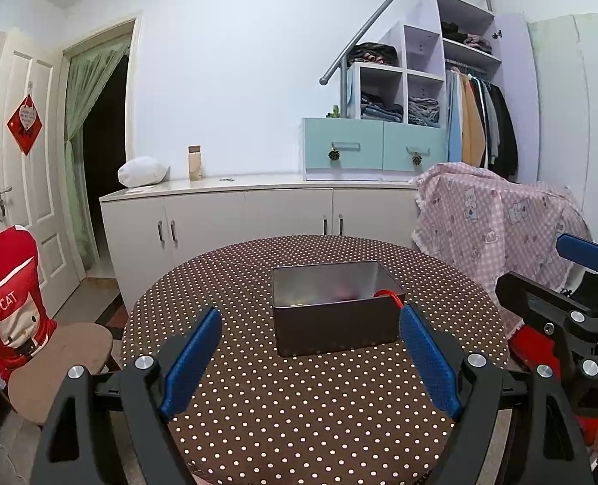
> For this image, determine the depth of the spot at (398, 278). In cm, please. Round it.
43 cm
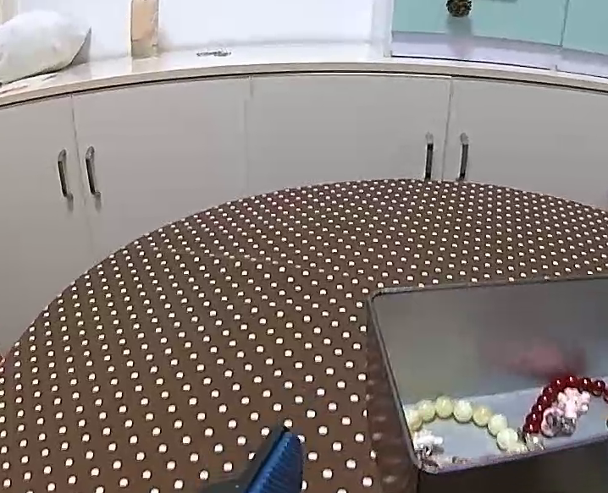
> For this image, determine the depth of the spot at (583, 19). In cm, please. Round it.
93 cm
